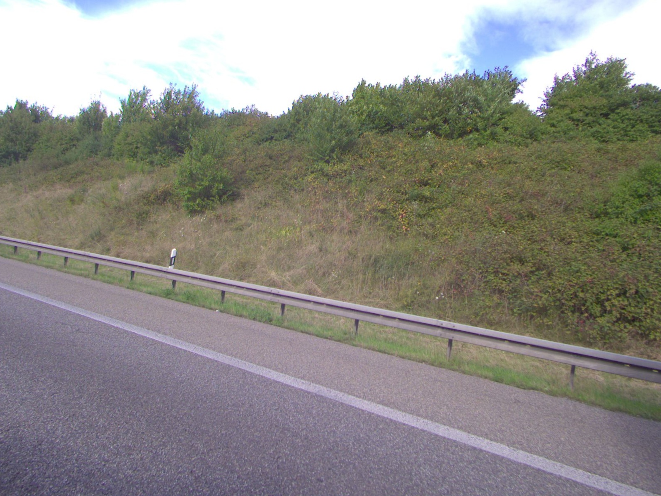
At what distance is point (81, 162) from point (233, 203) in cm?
2484

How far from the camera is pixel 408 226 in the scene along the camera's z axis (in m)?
16.6

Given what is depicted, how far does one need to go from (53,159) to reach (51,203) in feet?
37.9

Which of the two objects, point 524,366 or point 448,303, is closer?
point 524,366

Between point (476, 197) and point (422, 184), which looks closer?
point (476, 197)

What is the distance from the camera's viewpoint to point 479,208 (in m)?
15.4

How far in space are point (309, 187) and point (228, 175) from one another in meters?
4.31

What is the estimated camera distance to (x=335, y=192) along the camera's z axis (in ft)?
64.0

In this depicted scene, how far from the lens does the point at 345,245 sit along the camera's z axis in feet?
52.1

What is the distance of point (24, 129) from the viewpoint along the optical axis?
44871 millimetres

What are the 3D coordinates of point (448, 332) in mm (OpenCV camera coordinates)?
(2162, 1511, 7656)

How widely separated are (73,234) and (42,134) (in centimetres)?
3093

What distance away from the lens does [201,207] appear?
2183 cm

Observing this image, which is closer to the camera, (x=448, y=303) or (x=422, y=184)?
(x=448, y=303)

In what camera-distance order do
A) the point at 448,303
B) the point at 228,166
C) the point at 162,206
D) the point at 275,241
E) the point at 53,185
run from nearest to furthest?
the point at 448,303 → the point at 275,241 → the point at 162,206 → the point at 228,166 → the point at 53,185

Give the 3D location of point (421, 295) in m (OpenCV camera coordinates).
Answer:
(2.68, 1.36, 12.23)

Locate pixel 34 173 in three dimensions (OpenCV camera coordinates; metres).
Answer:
(-27.79, -6.75, 36.84)

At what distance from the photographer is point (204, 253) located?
16.8 metres

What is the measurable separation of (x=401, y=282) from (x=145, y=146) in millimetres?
29707

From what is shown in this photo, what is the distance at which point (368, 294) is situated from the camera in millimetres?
12825

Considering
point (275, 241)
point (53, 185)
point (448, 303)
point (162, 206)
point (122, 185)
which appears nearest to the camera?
point (448, 303)

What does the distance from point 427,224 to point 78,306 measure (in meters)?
12.1

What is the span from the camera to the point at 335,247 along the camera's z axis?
630 inches
